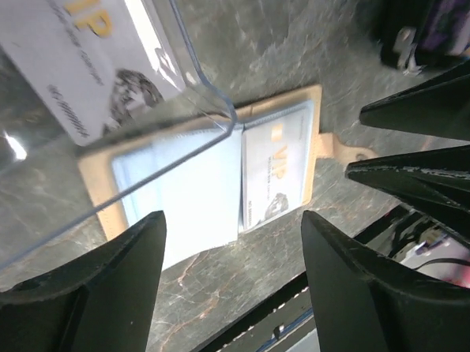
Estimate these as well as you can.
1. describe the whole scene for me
a grey, speckled tabletop is seen from above, with black gripper fingers coming in from the bottom and right. in the middle is a flat tan-edged item with white panels, and a see-through plastic piece sits over the upper left. there's some darker clutter past the table's edge on the right.
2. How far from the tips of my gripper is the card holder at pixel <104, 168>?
7.9 cm
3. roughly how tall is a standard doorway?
a standard doorway is about 2 metres tall.
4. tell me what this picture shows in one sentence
a robot gripper's black fingers are over a grey surface with a tan-edged item holding white panels and a clear plastic piece beside it.
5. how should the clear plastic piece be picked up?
gently, by its edges
